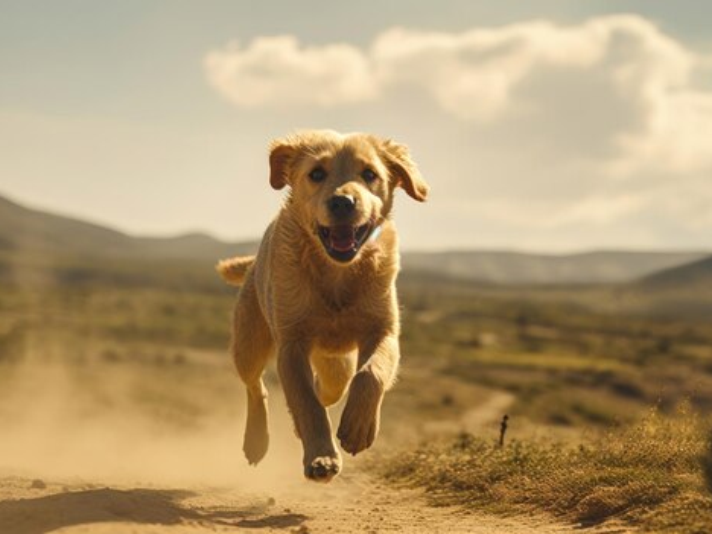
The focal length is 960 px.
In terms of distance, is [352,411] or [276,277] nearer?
[352,411]

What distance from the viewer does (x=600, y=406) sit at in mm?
36779

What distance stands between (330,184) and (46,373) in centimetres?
2260

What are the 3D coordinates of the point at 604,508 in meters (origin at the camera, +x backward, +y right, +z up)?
(-7.41, 1.91, -1.86)

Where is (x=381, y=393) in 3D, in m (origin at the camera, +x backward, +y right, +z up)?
(-7.33, 0.19, -0.96)

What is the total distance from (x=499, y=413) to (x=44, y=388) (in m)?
15.1

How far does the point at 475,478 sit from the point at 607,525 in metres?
2.50

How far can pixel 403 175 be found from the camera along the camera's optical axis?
846cm

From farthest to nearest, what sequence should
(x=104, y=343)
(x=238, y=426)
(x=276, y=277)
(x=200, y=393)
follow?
(x=104, y=343) > (x=200, y=393) > (x=238, y=426) > (x=276, y=277)

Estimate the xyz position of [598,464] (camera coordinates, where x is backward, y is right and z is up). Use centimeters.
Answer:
(-898, 226, -184)

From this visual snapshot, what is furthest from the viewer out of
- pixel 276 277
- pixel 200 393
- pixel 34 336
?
pixel 34 336

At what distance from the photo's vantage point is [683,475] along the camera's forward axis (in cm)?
780

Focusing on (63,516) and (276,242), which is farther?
(276,242)

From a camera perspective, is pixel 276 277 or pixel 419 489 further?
pixel 419 489

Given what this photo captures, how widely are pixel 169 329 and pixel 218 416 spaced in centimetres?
3649

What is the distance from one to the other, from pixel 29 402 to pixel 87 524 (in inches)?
680

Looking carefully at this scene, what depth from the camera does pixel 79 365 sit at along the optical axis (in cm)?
3278

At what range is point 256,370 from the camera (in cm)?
975

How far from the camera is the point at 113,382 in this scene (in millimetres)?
28096

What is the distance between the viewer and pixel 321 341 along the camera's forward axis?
8.27 m

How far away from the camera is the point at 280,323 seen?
8.16 metres

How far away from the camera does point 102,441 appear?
52.9ft

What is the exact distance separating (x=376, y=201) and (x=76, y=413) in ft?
49.4
